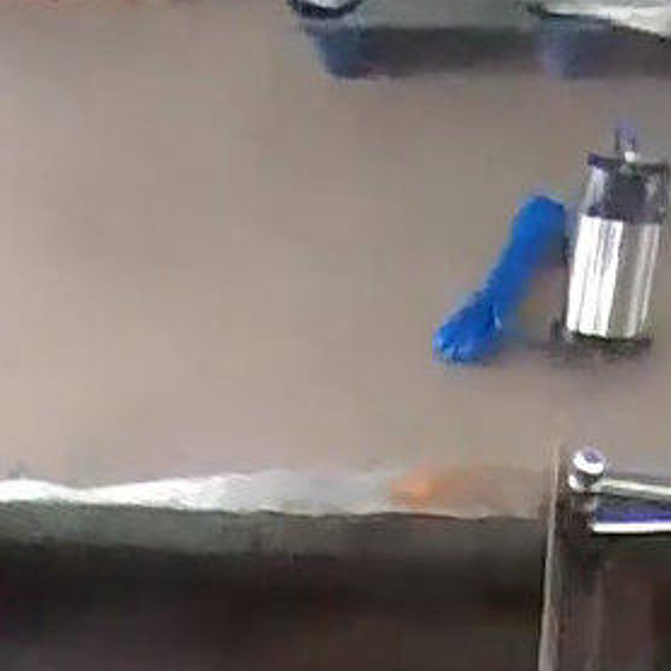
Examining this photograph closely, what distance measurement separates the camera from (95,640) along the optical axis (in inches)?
32.52

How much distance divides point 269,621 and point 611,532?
0.214m

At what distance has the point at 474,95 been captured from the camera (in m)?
2.526

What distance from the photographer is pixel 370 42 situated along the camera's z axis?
2.456m

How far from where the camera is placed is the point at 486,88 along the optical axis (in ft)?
8.223

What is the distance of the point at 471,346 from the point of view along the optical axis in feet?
6.524

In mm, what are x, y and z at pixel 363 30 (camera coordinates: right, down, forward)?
(52, -525, 2454)

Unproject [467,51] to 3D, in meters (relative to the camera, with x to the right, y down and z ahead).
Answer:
(0.230, -0.488, 2.430)

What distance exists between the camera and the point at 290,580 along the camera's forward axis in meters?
0.803

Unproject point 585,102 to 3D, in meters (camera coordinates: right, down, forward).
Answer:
(0.450, -0.418, 2.496)

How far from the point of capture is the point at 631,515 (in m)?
0.705

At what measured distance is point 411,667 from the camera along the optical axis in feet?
2.591

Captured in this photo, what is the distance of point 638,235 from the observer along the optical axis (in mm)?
1832
